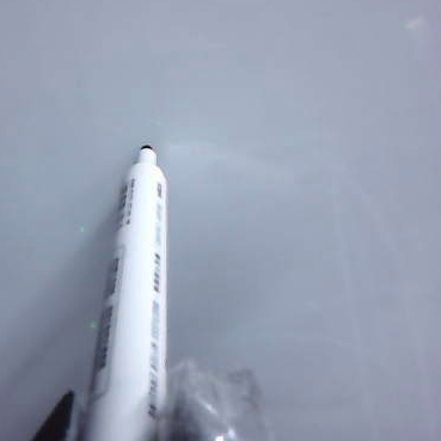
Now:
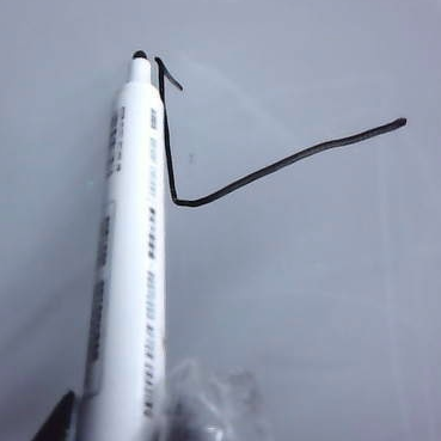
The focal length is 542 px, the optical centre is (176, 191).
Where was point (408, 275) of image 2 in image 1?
[377, 315]
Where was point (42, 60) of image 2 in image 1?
[31, 131]
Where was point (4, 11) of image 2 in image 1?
out of view
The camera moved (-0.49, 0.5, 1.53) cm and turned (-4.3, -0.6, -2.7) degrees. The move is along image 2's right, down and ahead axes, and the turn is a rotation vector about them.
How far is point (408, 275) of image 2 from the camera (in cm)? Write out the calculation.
Same point in image 1: (377, 315)
Lens distortion: small
Without the rotation = (377, 315) rotated by (4.3, 0.6, 2.7) degrees = (375, 283)
Shift in x = 375 - 408 = -33 px
Pixels from centre = 375 - 176 = 199 px
Depth = (focal length × move right - pixels from centre × move ahead) / shift = (542 × (-0.49) - 199 × 1.53) / (-33) = (-265.58 - 304.47) / (-33) = -570.05 / (-33) = 17.3 cm
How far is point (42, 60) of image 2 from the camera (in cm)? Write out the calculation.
Same point in image 1: (31, 131)
Lens distortion: small
Without the rotation = (31, 131) rotated by (4.3, 0.6, 2.7) degrees = (39, 83)
Shift in y = 83 - 60 = 23 px
Pixels from centre = 83 - 191 = -108 px
Depth = (focal length × move down - pixels from centre × move ahead) / shift = (542 × 0.5 - (-108) × 1.53) / 23 = (271 - (-165.24)) / 23 = 436.24 / 23 = 19.0 cm
